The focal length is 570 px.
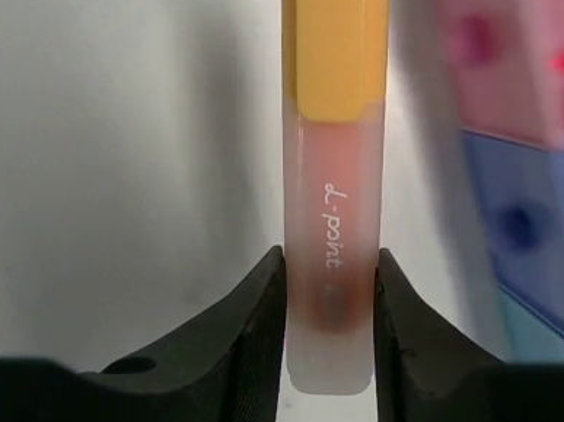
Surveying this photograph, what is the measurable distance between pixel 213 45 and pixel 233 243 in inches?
3.11

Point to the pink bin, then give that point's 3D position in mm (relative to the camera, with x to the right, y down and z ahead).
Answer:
(472, 29), at (66, -63, 190)

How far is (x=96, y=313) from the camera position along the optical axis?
0.240 metres

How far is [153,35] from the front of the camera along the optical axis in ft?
0.717

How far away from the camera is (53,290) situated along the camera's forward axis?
9.30 inches

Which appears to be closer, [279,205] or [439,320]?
[439,320]

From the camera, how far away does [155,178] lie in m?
0.230

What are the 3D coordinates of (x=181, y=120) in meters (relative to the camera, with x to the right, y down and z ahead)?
(-0.038, -0.035, 0.226)

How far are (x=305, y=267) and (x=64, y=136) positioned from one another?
130mm

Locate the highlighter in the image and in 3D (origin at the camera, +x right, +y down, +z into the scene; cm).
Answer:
[334, 42], at (1.1, -3.4, 11.4)

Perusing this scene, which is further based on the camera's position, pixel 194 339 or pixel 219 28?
pixel 219 28

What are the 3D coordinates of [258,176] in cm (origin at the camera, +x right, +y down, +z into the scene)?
(-0.9, -1.4, 23.4)

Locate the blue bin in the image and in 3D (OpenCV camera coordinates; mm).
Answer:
[523,233], at (90, 9, 203)

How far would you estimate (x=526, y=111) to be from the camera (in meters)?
0.172

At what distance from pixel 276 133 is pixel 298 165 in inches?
4.18

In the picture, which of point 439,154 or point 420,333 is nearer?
point 420,333

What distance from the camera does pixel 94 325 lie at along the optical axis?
9.49 inches

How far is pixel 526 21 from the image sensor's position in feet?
0.510

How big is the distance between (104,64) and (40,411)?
19.8 centimetres

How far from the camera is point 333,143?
4.87 inches
